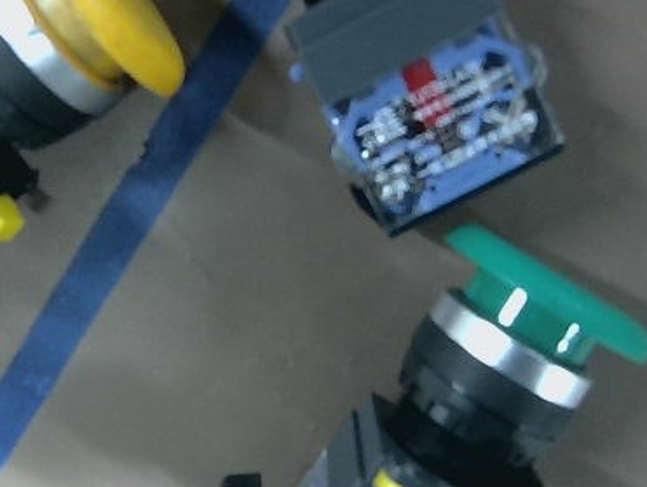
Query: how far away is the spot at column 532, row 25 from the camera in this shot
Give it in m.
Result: Roughly 0.157 metres
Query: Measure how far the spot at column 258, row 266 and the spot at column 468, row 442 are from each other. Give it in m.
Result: Roughly 0.055 metres
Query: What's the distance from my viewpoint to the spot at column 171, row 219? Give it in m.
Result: Roughly 0.162 metres
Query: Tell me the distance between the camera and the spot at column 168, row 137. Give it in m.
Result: Roughly 0.160 metres
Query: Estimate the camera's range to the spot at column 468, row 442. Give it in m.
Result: Roughly 0.133 metres
